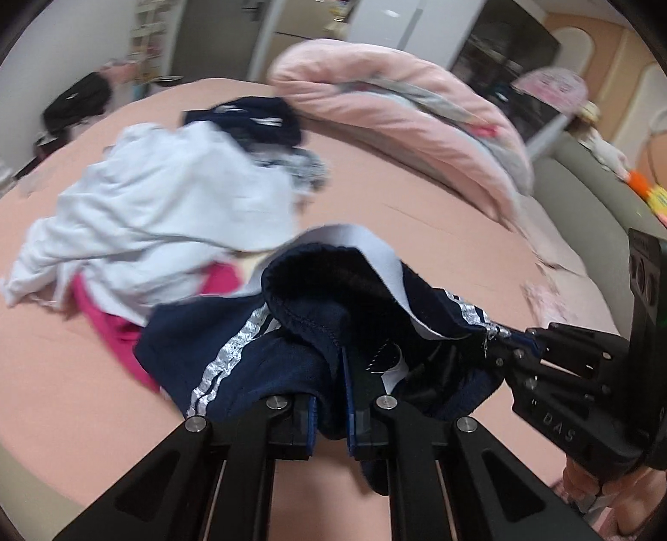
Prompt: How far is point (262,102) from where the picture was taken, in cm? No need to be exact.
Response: The camera sees point (262,102) at a depth of 36 cm.

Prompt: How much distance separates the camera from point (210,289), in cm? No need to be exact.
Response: The depth of point (210,289) is 22 cm.

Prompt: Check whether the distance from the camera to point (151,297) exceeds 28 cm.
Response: no

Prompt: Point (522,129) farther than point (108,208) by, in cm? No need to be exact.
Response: Seen from the camera, point (522,129) lies further off than point (108,208) by about 134 cm.

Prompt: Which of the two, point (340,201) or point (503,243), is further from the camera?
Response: Of the pair point (340,201) and point (503,243), the one farther out is point (503,243).

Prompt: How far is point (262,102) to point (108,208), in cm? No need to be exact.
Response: Straight-line distance, point (262,102) to point (108,208): 30 cm.

